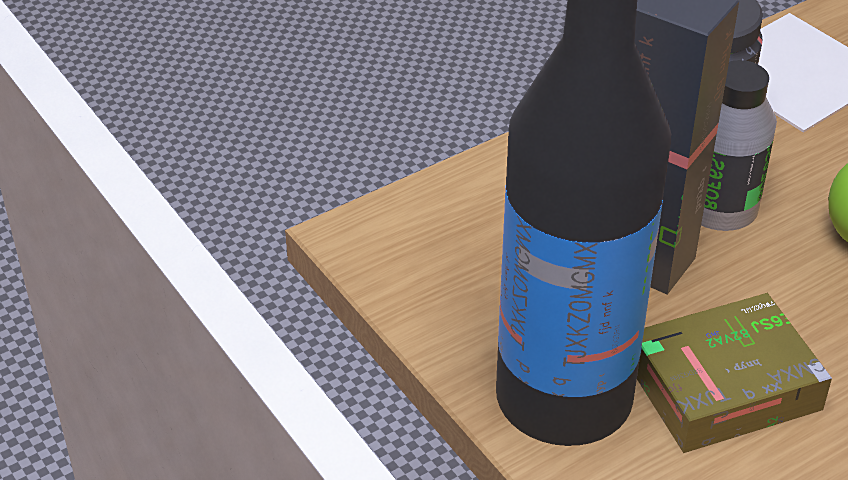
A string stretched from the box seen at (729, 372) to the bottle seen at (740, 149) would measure 0.15 meters.
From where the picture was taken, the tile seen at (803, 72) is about 1.05 meters away.
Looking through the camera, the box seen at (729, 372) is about 0.81 meters away.
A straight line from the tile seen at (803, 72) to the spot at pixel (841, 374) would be 0.28 meters long.
